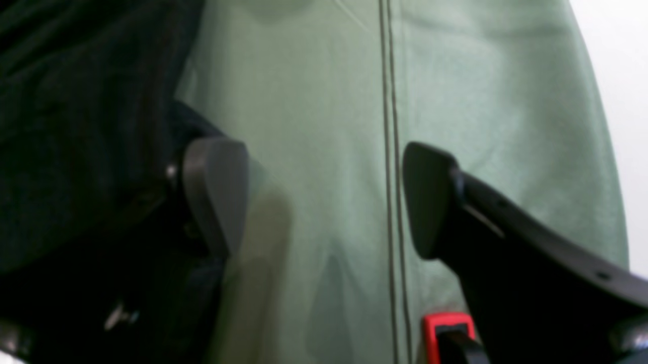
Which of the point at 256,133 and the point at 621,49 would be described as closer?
the point at 256,133

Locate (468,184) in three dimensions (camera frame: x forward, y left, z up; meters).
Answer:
(0.074, -0.039, 0.000)

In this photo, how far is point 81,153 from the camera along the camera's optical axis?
15.2 centimetres

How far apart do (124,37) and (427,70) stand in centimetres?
20.4

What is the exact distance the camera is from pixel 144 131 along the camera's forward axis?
6.09 inches

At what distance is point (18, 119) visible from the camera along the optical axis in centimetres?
15.2

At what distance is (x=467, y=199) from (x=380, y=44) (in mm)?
173

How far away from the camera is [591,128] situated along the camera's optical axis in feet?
0.684

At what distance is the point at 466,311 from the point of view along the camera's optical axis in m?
0.172

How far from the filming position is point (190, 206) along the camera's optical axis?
72 millimetres

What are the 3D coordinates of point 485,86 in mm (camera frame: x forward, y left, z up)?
(211, -123, 73)

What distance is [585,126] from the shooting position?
0.208 meters

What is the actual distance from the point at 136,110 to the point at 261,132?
0.072 metres

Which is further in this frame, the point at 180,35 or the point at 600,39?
the point at 600,39

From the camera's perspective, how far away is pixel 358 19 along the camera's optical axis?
20.8 cm

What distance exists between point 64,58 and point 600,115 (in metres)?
0.374
